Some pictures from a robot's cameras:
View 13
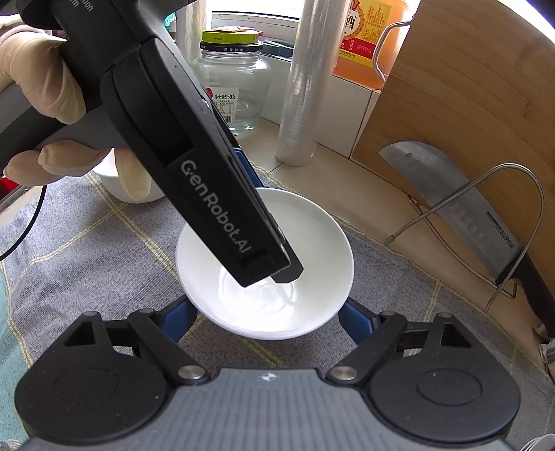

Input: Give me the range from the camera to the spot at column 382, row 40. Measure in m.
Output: 0.182
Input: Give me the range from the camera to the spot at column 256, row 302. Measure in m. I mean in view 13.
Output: 0.158
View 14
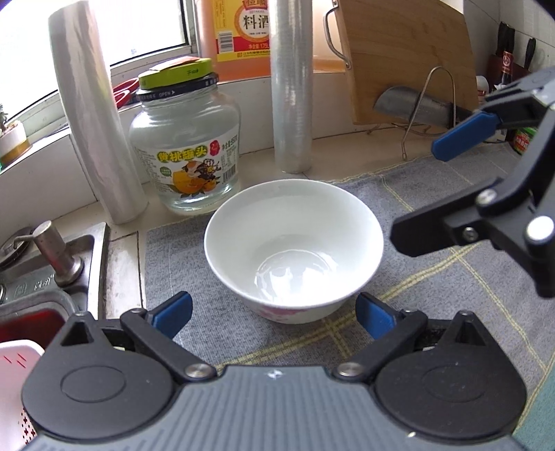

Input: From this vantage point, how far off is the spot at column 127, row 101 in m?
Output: 0.245
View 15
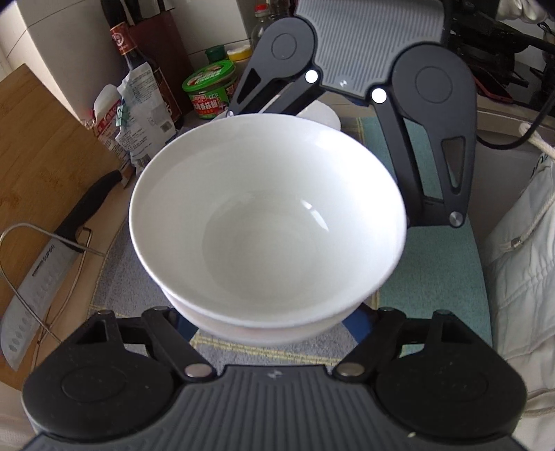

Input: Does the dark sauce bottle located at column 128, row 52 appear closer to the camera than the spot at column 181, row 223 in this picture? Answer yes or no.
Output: No
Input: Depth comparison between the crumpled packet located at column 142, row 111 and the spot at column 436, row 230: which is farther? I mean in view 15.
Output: crumpled packet located at column 142, row 111
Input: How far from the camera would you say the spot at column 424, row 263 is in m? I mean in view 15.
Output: 0.215
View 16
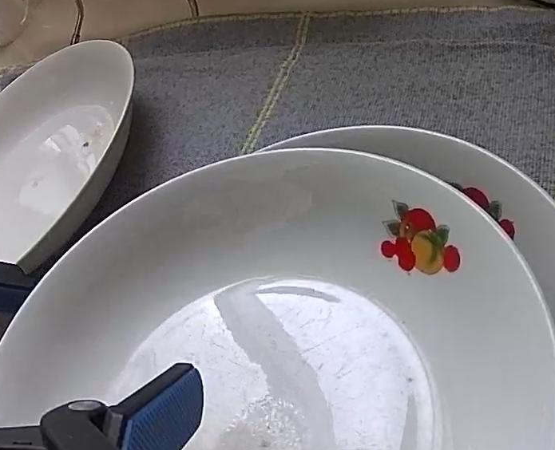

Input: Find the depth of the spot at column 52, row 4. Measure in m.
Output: 0.536
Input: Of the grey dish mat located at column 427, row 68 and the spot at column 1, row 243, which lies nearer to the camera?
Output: grey dish mat located at column 427, row 68
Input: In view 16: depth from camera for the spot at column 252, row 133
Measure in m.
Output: 0.284
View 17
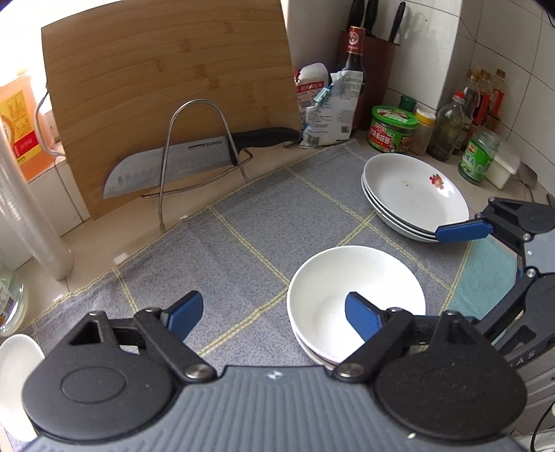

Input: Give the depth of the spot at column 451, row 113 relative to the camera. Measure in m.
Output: 0.422
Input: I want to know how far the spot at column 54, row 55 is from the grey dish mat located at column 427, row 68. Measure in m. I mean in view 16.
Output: 0.248
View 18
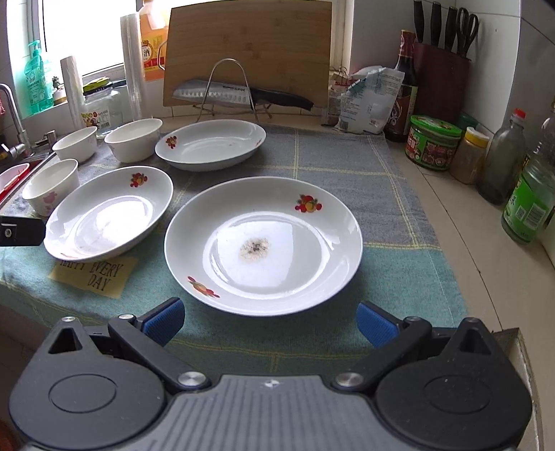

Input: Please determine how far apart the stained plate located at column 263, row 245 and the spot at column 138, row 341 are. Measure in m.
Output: 0.200
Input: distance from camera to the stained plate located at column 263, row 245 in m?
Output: 0.265
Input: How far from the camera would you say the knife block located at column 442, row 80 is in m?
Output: 0.410
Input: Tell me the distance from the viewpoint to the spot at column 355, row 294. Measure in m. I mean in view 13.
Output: 0.205
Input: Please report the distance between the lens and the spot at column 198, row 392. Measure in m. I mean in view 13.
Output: 0.046
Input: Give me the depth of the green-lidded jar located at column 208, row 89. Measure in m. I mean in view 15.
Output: 0.382
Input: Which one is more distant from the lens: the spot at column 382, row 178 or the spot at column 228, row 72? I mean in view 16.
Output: spot at column 228, row 72
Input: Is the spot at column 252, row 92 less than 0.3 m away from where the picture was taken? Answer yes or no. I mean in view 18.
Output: No
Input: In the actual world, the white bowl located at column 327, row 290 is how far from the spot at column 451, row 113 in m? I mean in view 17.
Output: 0.502
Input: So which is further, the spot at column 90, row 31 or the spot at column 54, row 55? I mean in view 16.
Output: spot at column 90, row 31
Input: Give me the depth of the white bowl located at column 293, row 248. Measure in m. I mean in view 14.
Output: 0.208
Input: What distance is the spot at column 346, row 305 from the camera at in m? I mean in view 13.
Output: 0.126
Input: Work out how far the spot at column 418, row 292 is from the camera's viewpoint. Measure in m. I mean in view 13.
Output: 0.214
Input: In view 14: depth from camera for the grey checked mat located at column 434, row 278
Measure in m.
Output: 0.185
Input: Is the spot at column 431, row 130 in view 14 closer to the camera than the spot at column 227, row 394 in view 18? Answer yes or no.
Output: No
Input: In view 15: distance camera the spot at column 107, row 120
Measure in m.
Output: 0.349
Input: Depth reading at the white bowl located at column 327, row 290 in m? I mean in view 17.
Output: 0.230
